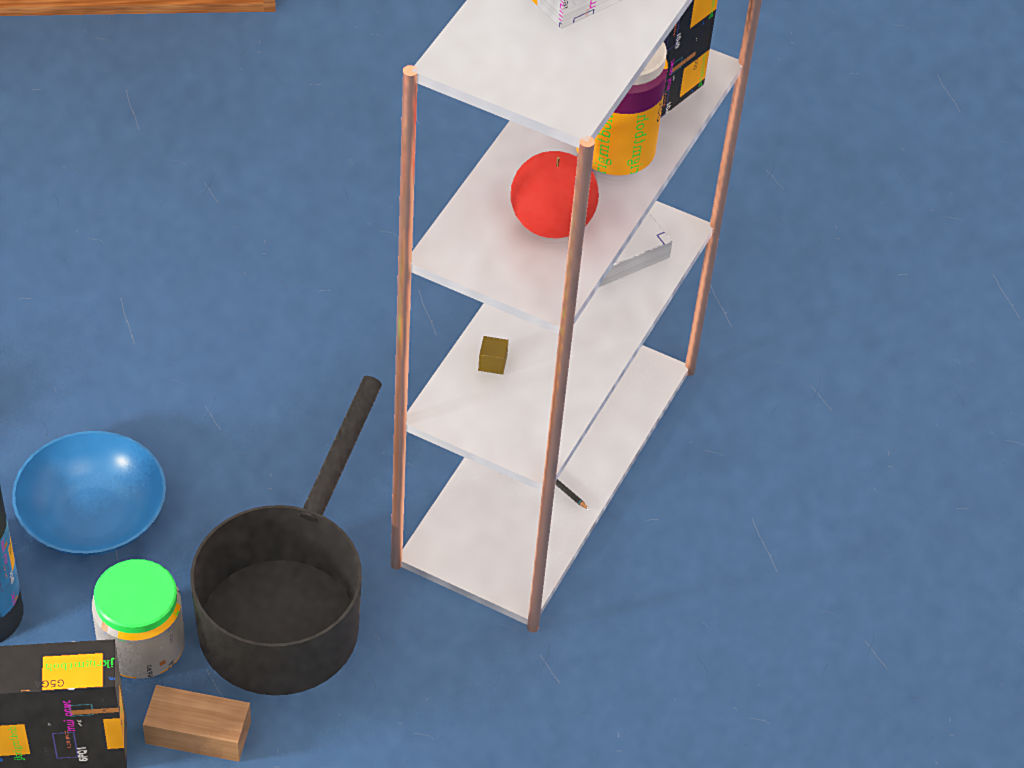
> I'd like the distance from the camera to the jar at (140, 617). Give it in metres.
That's 2.30 metres.
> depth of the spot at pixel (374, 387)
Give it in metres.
It's 2.47 metres away.
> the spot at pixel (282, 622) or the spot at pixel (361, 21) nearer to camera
It's the spot at pixel (282, 622).
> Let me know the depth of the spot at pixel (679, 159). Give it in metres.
Looks like 2.21 metres.
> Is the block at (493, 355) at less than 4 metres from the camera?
Yes.
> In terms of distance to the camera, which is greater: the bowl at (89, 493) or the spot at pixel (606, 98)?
I'd go with the bowl at (89, 493).
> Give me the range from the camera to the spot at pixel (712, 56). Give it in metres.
Looks like 2.30 metres.
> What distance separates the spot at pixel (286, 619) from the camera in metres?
2.42 metres, roughly.
